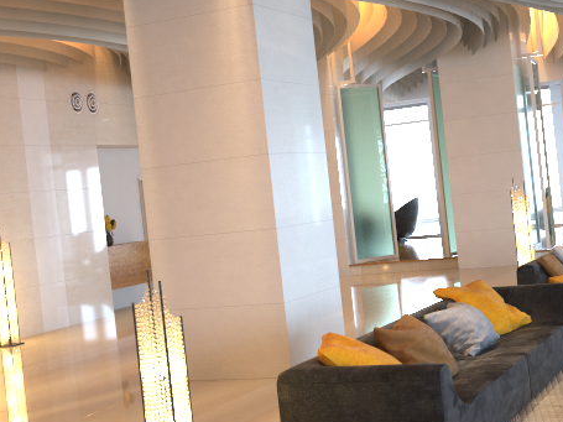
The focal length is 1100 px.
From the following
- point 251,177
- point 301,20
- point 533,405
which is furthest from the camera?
point 301,20

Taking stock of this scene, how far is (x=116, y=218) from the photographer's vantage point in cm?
1797

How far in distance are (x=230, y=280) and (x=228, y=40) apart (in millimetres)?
2027

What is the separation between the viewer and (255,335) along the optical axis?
927 centimetres

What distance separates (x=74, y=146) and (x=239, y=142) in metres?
7.51

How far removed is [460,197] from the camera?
1827cm

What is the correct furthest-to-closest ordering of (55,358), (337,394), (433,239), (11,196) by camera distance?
1. (433,239)
2. (11,196)
3. (55,358)
4. (337,394)

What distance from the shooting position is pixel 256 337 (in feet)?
30.4

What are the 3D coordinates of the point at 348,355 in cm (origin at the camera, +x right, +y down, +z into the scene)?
(36, 78, 589)

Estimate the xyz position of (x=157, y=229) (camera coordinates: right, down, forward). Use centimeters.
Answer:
(-108, 16, 961)

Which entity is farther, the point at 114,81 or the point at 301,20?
the point at 114,81

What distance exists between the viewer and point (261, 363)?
9.25 m

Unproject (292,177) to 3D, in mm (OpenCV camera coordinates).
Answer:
(97, -290, 9511)

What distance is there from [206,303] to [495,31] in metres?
9.88

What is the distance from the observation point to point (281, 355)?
361 inches

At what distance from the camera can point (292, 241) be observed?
9394mm

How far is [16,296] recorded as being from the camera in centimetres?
1472

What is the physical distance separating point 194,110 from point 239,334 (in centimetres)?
195

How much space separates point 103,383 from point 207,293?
139 centimetres

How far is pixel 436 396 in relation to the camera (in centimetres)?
537

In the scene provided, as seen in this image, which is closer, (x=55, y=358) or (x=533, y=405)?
(x=533, y=405)

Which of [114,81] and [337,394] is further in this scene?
[114,81]

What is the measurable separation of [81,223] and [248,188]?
7.48 m
